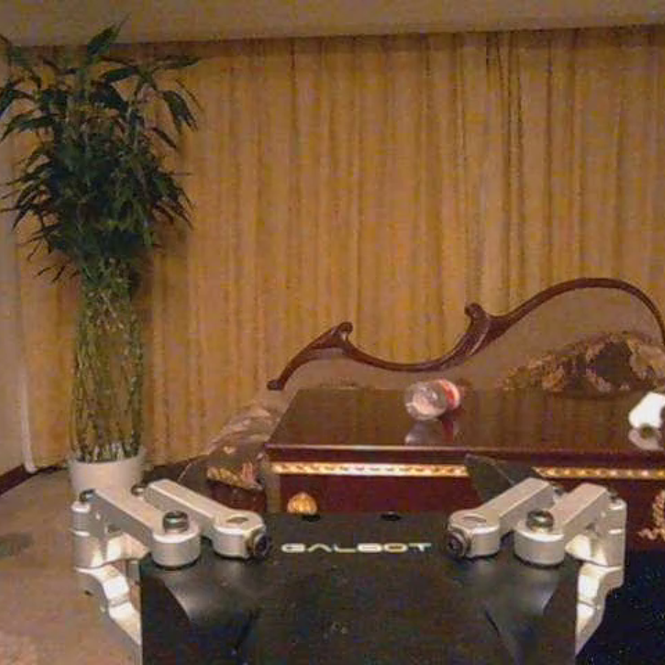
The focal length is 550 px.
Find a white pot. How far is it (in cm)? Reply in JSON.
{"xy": [122, 471], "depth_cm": 229.1}
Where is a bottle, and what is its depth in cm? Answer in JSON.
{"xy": [427, 398], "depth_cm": 94.0}
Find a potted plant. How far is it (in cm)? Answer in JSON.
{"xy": [97, 187], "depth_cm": 218.5}
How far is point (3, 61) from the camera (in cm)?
283.8
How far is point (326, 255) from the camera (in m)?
2.90
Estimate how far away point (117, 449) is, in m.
2.42
